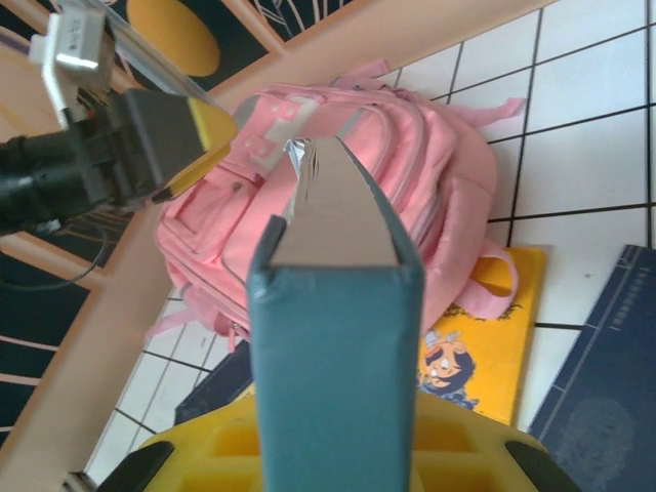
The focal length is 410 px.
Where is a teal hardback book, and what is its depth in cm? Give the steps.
Pixel: (335, 279)
Opposite edges: (250, 315), (420, 315)
Apparent span = 420 − 250 = 170 px
Actual span ≈ 1.8 cm
Depth = focal length × actual span ÷ apparent span = 410 × 1.8 ÷ 170 = 4.3 cm
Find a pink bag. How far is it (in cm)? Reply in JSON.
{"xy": [426, 158], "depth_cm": 35.5}
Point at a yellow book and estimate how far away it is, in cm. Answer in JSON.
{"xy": [473, 358], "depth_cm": 31.6}
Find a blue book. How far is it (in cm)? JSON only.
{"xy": [596, 424], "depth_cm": 25.0}
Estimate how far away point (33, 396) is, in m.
0.64
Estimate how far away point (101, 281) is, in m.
0.72
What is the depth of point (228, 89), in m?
0.83
